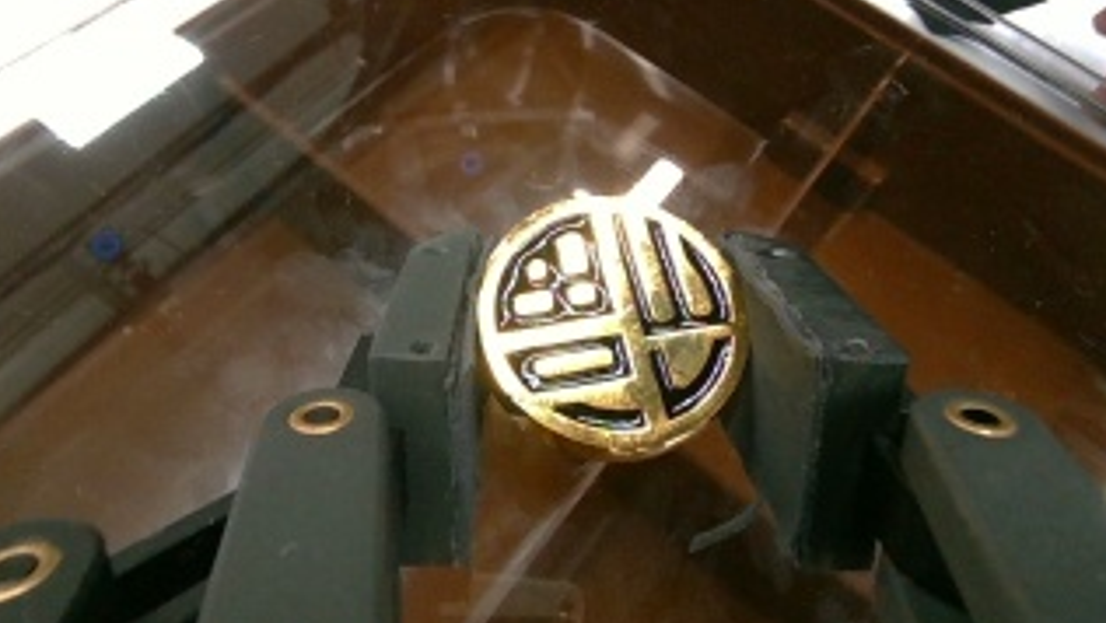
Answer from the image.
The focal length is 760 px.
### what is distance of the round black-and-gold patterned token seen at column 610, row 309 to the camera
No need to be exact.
4 inches

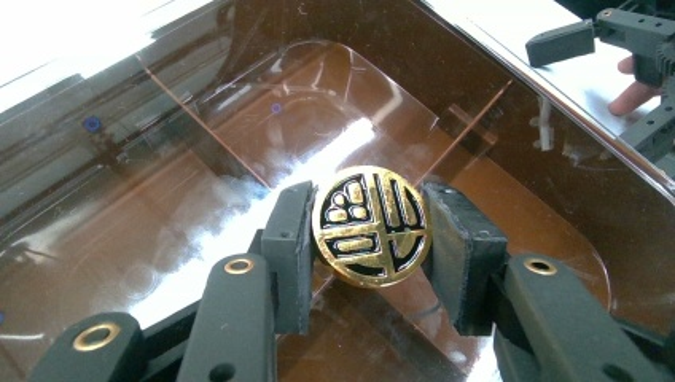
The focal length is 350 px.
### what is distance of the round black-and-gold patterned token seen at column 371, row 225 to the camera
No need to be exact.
4 inches

